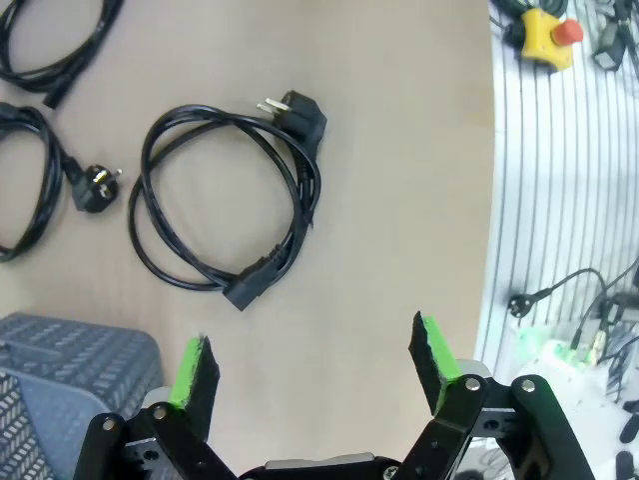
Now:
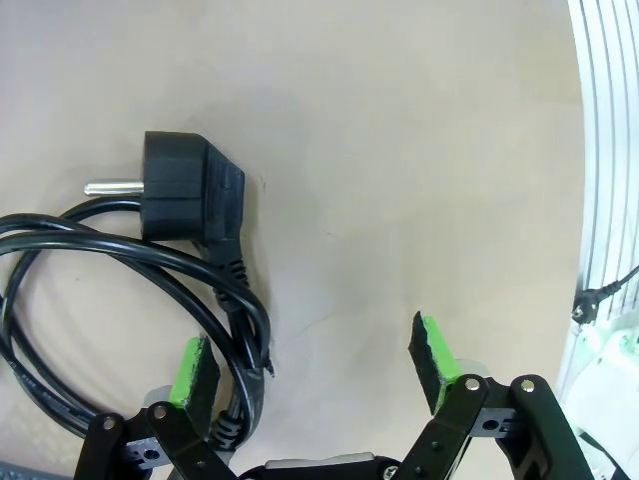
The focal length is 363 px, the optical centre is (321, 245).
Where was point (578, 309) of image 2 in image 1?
[514, 303]
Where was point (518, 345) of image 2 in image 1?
[452, 259]
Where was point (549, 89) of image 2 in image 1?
[474, 116]
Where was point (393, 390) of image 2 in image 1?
[374, 266]
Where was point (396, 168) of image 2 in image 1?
[391, 137]
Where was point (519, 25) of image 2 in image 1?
[462, 83]
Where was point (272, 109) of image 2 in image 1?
[341, 99]
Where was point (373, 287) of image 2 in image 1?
[372, 194]
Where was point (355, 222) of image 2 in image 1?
[368, 158]
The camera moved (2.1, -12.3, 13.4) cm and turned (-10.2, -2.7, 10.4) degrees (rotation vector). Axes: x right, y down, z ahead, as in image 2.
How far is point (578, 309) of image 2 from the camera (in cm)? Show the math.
In image 1: (514, 303)
Lens distortion: too large to triangulate
Depth ≈ 32.7 cm
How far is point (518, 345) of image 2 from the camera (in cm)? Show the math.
In image 1: (452, 259)
Lens distortion: too large to triangulate
Depth ≈ 17.8 cm
